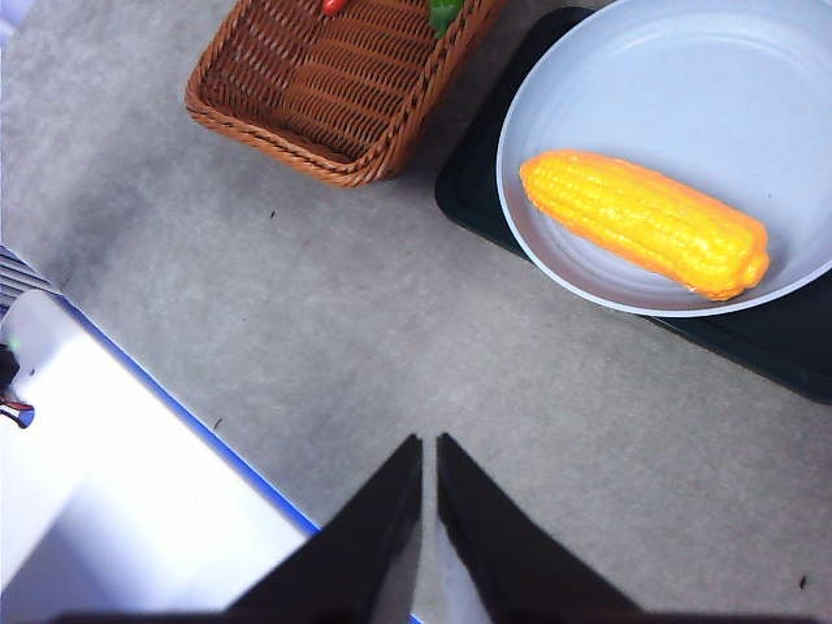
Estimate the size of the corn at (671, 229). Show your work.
True span ≈ 13.5 cm
Endpoints: (528, 161), (764, 273)
Span in the image = √((764 − 528)² + (273 − 161)²) = 261 px
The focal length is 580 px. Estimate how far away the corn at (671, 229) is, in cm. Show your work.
Depth = focal length × true span ÷ span in the image = 580 × 13.5 ÷ 261 = 30.0 cm
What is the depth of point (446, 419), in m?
0.347
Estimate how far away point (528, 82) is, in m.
0.362
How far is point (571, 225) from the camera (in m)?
0.325
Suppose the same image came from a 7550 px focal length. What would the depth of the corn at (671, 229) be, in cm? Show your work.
Depth = focal length × true span ÷ span in the image = 7550 × 13.5 ÷ 261 = 390.5 cm
